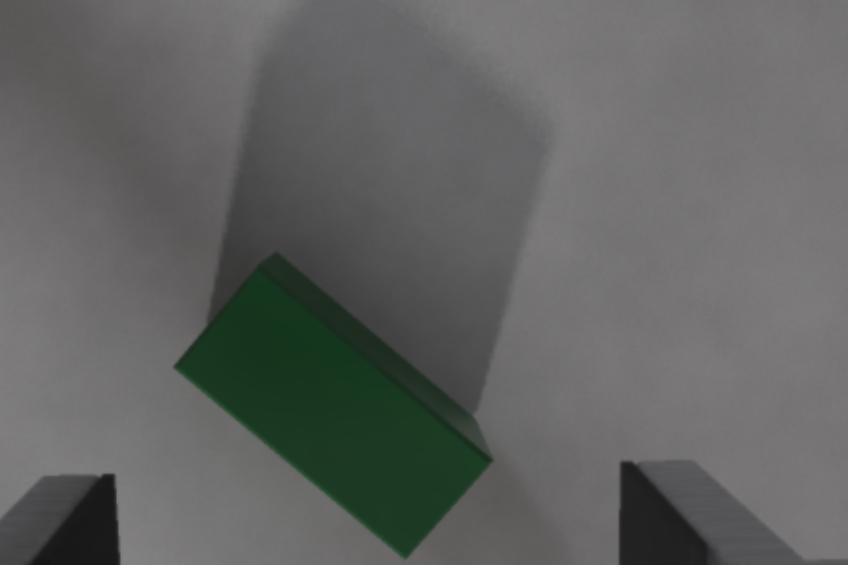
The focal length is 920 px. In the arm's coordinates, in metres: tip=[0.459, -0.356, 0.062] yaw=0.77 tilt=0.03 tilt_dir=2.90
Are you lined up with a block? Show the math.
Block: pixel (338, 404)
Where the gripper would land: (370, 415)
Offset right in the picture ≈ -0.007 m
Offset up in the picture ≈ 0.003 m
Picture right, in the arm's axes = (cos(yaw), sin(yaw)) = (cos(0.77), sin(0.77)) = (0.718, 0.696)
Picture up, in the arm's axes = (-sin(yaw), cos(yaw)) = (-0.696, 0.718)
Move = offset right * picture right + offset up * picture up = -0.007 * (0.718, 0.696) + 0.003 * (-0.696, 0.718) = (-0.007, -0.003) m
New position = tip + move = (0.459, -0.356) + (-0.007, -0.003) = (0.452, -0.359) m
Length of the move = sqrt((-0.007)^2 + (-0.003)^2) = 0.008 m
Lined up (within 0.02 m)? 0.008 < 0.02, so yes
